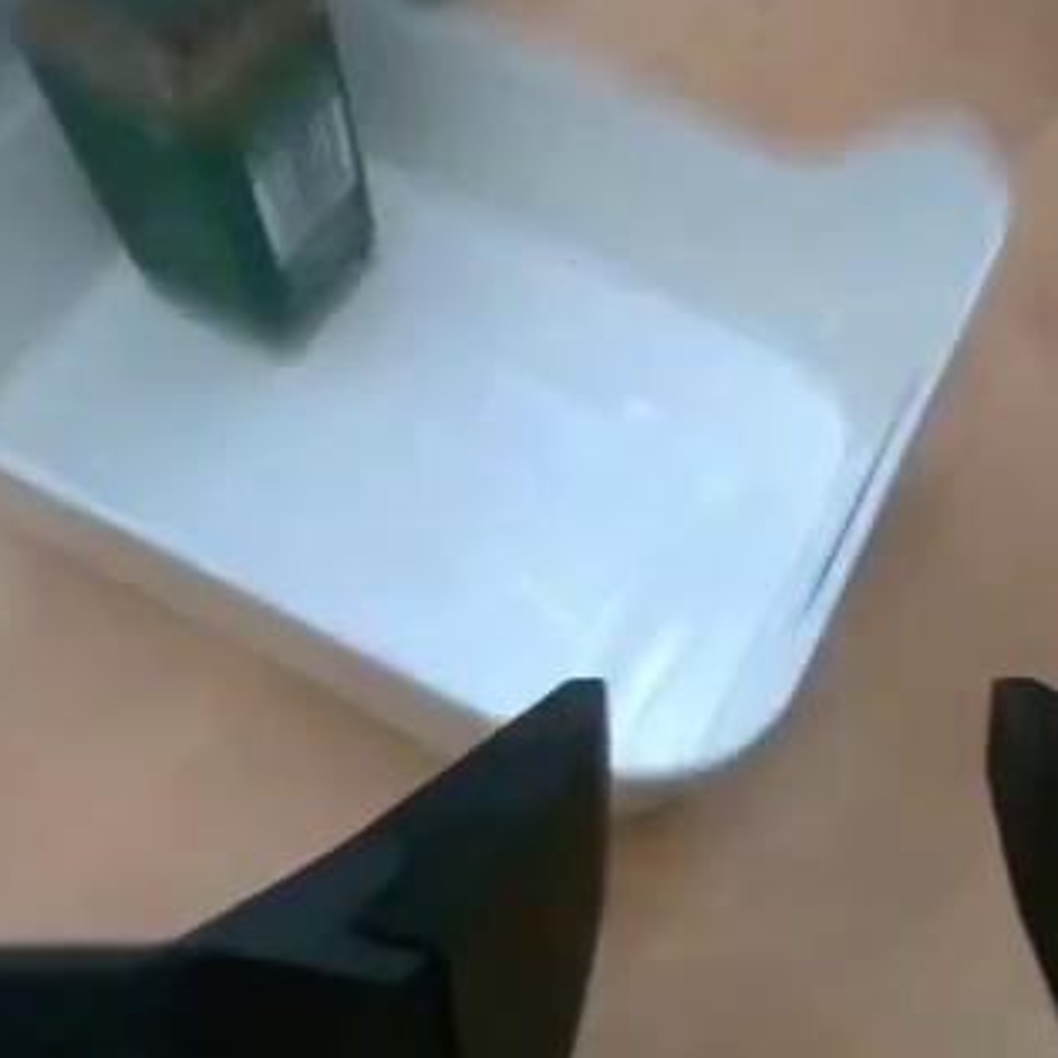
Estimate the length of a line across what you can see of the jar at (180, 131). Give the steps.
True span ≈ 5.4 cm
Edges: (73, 154), (344, 98)
Apparent span = √((344 - 73)² + (154 - 98)²) = 277 px
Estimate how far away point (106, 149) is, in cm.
21.1
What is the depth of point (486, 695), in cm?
22.7
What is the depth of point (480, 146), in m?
0.266
